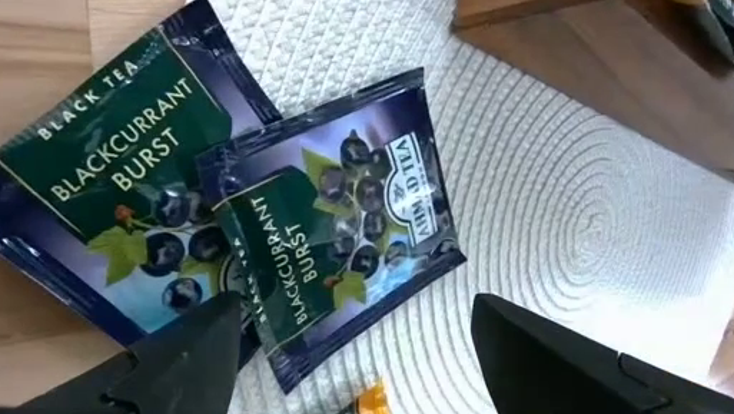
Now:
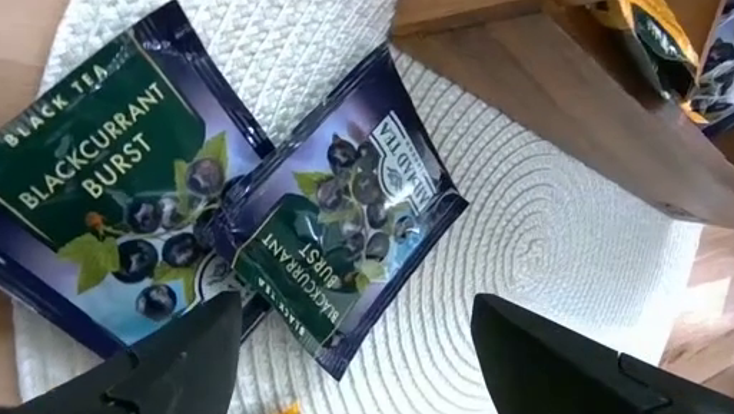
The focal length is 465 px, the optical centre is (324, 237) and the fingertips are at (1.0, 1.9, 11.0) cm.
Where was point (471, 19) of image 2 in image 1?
[539, 6]
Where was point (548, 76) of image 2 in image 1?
[612, 53]
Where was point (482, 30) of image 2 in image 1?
[551, 16]
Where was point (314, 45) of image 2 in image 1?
[384, 43]
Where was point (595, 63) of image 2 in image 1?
[665, 39]
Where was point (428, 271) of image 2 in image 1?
[492, 251]
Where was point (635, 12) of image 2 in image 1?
out of view
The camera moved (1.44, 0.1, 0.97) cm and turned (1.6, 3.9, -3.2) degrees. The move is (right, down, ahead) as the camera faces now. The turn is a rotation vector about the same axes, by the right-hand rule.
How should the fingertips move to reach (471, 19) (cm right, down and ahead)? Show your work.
In image 1: (539, 6)
Lens distortion: small
Corrected for the turn = (539, 6) rotated by (-1.6, -3.9, 3.2) degrees = (511, 39)
Parallax in x = 511 − 471 = 40 px
Pixels from centre = 511 − 324 = 187 px
Depth = (focal length × move right − pixels from centre × move ahead) / parallax = (465 × 1.44 − 187 × 0.97) / 40 = (669.6 − 181.39) / 40 = 488.21 / 40 = 12.2 cm
Right of the camera = (x − centre x) × depth / focal length = (471 − 324) × 12.2 / 465 = 3.9 cm
Down from the camera = (y − centre y) × depth / focal length = (19 − 237) × 12.2 / 465 = -5.7 cm
Offset = (right, down, depth) − fingertips = (3.9, -5.7, 12.2) − (1.0, 1.9, 11.0) = (2.9, -7.6, 1.2) cm
Would the fingertips close on that exact spot? no
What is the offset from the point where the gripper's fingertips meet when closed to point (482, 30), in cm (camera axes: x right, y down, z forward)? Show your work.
In image 1: (551, 16)
Lens distortion: small
Corrected for the turn = (551, 16) rotated by (-1.6, -3.9, 3.2) degrees = (522, 50)
Parallax in x = 522 − 482 = 40 px
Pixels from centre = 522 − 324 = 198 px
Depth = (focal length × move right − pixels from centre × move ahead) / parallax = (465 × 1.44 − 198 × 0.97) / 40 = (669.6 − 192.06) / 40 = 477.54 / 40 = 11.9 cm
Right of the camera = (x − centre x) × depth / focal length = (482 − 324) × 11.9 / 465 = 4.0 cm
Down from the camera = (y − centre y) × depth / focal length = (30 − 237) × 11.9 / 465 = -5.3 cm
Offset = (right, down, depth) − fingertips = (4.0, -5.3, 11.9) − (1.0, 1.9, 11.0) = (3.0, -7.2, 0.9) cm
Would the fingertips close on that exact spot? no
